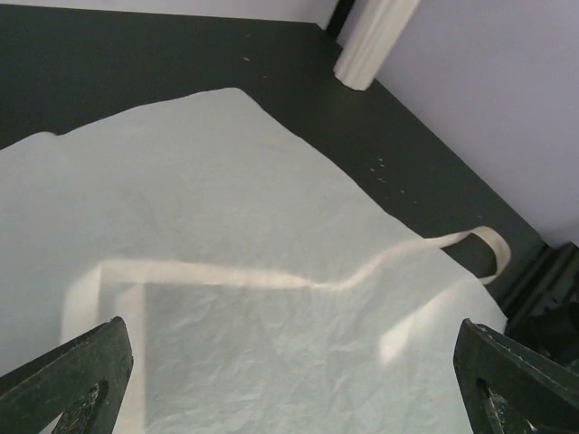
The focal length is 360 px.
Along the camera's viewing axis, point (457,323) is 42.7 centimeters out.
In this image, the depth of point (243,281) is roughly 36.2 centimeters.
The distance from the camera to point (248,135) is 50.8 centimeters.
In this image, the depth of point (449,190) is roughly 62.6 centimeters.
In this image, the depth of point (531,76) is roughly 64.6 centimeters.
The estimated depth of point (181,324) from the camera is 31.4 centimeters.
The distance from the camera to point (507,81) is 67.6 centimeters.
